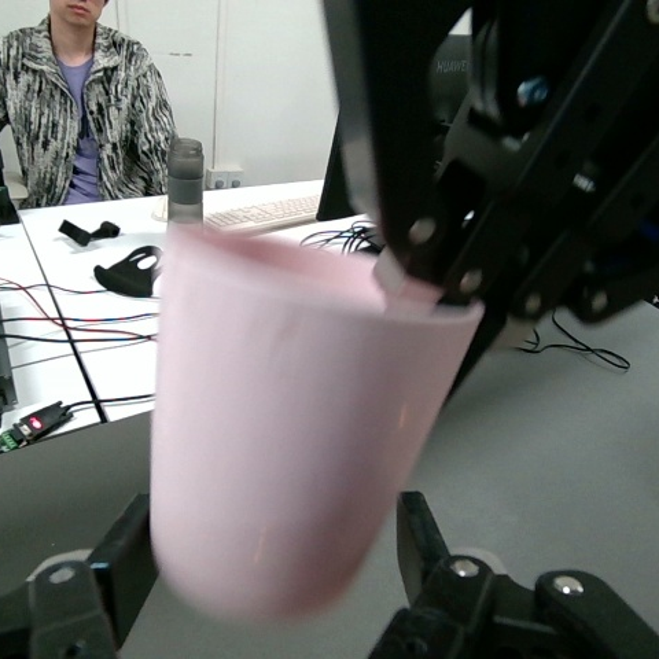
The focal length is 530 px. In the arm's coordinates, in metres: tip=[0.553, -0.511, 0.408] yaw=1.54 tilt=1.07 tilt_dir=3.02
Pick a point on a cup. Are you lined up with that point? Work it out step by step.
Cup: at (302, 385)
Where the gripper would land if lowered straight down: (281, 536)
Error right in the image ~ -0.003 m
Error up in the image ~ -0.024 m, after correcting for the viewing angle (in raw pixels, the point is above the landing spot)
Image right, in the arm's axes = (cos(yaw), sin(yaw)) = (cos(1.54), sin(1.54)) = (0.031, 1.000)
Image up, in the arm's axes = (-sin(yaw), cos(yaw)) = (-1.000, 0.031)
Move = error right * image right + error up * image up = -0.003 * (0.031, 1.000) + (-0.024) * (-1.000, 0.031) = (0.024, -0.004) m
Goal = tip + move = (0.553, -0.511) + (0.024, -0.004) = (0.577, -0.515) m
Length of the move = sqrt(0.024**2 + (-0.004)**2) = 0.024 m
Lined up (within 0.02 m)? 0.024 >= 0.02, so no
